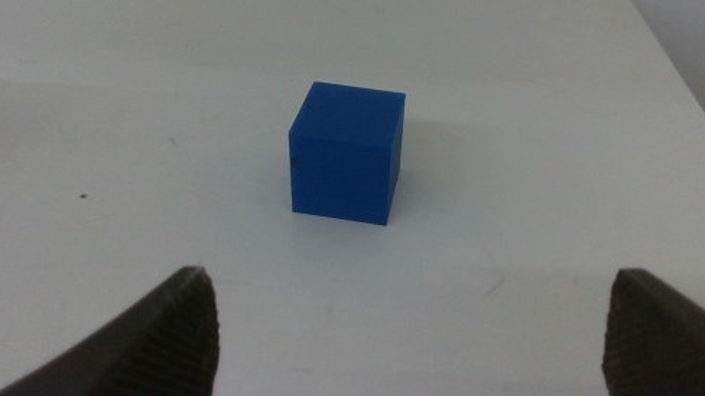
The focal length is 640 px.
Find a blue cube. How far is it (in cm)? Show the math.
Position in the image: (348, 124)
Edges: (335, 217), (353, 87)
Size in pixels = √((353 - 335)² + (217 - 87)²) = 131 px
Actual size ≈ 6.8 cm
Distance from the camera = focal length · actual size / size in pixels = 640 · 6.8 / 131 = 33.2 cm
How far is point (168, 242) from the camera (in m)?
0.308
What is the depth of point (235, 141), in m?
0.379
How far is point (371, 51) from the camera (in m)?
0.482
